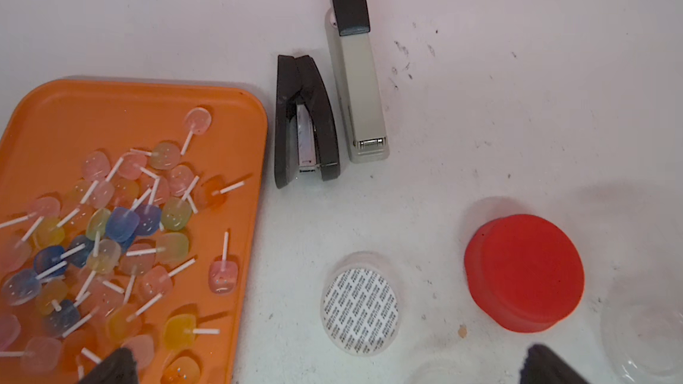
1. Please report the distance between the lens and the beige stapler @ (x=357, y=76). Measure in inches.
12 in from the camera.
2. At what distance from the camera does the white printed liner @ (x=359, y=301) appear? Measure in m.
Its depth is about 0.28 m.
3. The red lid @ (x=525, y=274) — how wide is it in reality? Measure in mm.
About 74 mm.
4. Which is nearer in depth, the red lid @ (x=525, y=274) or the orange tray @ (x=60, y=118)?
the red lid
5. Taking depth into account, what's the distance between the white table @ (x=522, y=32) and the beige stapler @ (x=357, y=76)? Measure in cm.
Somewhere around 18 cm.
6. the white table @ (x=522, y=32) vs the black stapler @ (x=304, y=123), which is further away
The white table lies farther out.
